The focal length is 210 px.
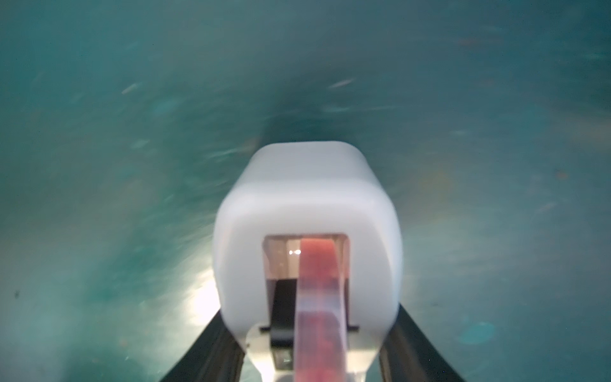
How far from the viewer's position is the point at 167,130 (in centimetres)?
9.8

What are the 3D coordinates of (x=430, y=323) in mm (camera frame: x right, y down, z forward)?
(74, 76, 125)

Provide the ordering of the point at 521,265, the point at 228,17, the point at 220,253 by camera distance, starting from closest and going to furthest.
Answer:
the point at 220,253 → the point at 228,17 → the point at 521,265

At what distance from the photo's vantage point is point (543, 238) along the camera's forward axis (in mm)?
110

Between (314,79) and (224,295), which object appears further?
(314,79)

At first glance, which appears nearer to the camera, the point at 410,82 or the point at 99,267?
the point at 410,82

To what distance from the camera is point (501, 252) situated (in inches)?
4.41

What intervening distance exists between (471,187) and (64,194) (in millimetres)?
202

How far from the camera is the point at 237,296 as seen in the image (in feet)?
0.218

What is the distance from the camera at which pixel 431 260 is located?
4.49 inches

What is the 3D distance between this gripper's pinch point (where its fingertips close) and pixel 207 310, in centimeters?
6.6

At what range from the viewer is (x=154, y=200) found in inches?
4.23

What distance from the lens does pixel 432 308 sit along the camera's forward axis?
0.122m

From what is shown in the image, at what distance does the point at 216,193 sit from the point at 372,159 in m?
0.077

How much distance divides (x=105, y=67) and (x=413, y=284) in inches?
7.01

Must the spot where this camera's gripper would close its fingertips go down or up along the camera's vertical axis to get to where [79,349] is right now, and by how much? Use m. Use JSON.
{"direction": "down", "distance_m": 0.045}

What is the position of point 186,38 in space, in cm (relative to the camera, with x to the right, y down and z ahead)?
(-4.9, -5.7, 8.9)

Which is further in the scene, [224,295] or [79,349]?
[79,349]

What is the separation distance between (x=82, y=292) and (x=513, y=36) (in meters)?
0.243

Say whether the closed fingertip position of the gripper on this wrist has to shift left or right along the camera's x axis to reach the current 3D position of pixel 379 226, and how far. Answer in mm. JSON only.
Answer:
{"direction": "right", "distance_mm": 20}

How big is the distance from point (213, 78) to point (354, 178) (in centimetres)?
7.4

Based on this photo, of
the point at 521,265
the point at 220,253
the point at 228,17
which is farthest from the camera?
the point at 521,265

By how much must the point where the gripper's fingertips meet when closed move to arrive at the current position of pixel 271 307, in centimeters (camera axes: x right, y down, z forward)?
(-1.2, -1.3, -2.4)

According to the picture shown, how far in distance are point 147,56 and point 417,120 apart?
120 mm

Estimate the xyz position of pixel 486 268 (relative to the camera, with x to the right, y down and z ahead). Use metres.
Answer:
(0.098, 0.042, 0.115)

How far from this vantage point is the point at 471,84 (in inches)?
3.61

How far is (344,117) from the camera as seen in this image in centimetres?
9.6
